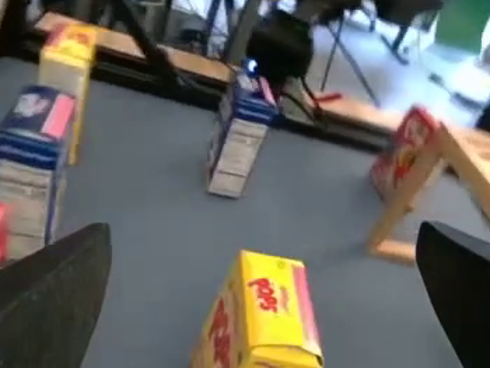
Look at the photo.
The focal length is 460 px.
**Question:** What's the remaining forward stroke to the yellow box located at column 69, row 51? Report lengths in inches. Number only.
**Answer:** 12.7

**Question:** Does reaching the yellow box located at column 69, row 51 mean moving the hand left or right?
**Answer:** left

